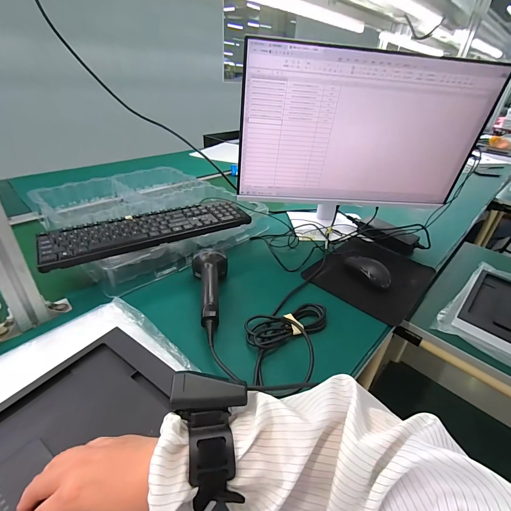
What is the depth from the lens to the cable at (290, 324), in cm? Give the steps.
Opposite edges: (246, 337), (326, 318)
True size across the line of sight ~ 13.9 cm
Apparent size = sqrt((326 - 246)**2 + (337 - 318)**2) = 82 px
Focal length ~ 290 px
Distance = focal length * true size / apparent size = 290 * 13.9 / 82 = 49.2 cm
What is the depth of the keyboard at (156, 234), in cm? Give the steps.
Opposite edges: (36, 254), (243, 210)
True size across the line of sight ~ 43.7 cm
Apparent size = sqrt((243 - 36)**2 + (254 - 210)**2) = 212 px
Distance = focal length * true size / apparent size = 290 * 43.7 / 212 = 59.8 cm
